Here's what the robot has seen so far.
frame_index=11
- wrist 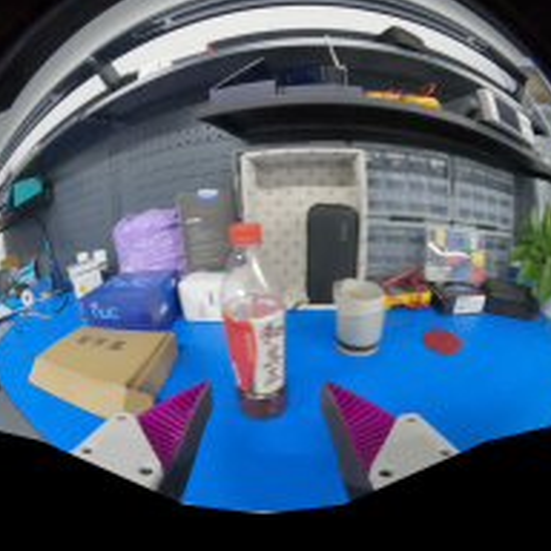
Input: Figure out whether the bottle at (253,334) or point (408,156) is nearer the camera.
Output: bottle at (253,334)
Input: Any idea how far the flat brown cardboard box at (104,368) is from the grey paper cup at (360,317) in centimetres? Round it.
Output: 38
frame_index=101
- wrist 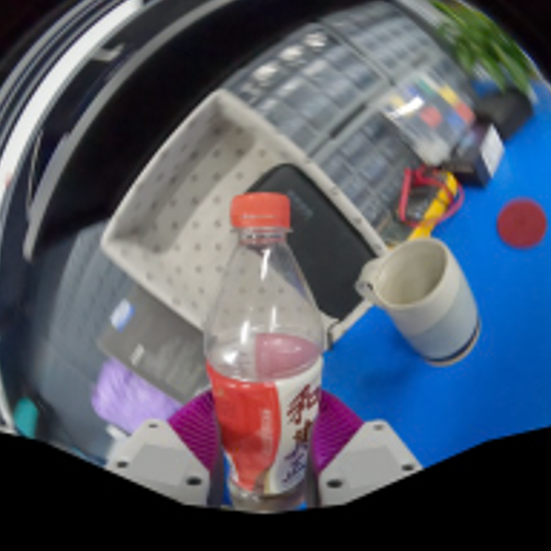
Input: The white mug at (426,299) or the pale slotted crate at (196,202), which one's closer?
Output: white mug
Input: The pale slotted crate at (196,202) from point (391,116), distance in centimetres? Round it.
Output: 33
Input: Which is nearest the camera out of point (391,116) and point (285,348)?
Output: point (285,348)
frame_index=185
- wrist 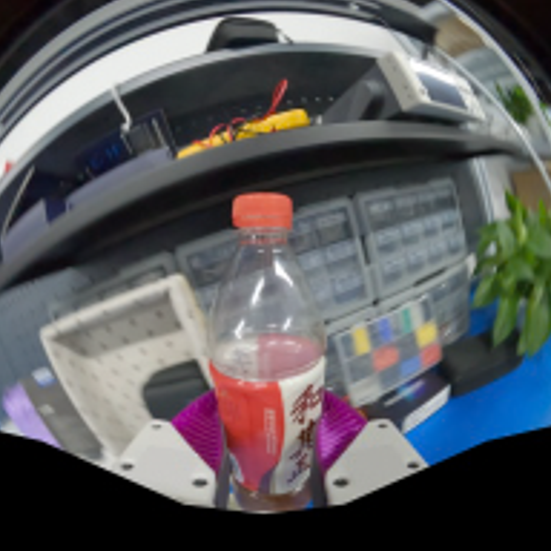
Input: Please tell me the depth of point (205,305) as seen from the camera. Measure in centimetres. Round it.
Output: 35
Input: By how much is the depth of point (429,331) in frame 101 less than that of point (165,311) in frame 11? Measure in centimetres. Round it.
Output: 33
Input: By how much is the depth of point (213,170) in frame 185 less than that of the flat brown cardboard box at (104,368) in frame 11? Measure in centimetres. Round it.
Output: 6
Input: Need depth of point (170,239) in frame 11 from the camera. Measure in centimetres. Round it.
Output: 58
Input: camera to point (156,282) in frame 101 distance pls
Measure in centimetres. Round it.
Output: 29
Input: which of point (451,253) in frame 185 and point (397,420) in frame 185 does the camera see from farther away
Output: point (451,253) in frame 185
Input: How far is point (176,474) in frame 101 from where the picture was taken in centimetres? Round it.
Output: 6
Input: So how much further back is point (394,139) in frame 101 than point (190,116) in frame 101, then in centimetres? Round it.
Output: 12
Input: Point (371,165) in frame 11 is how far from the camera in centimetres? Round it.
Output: 51
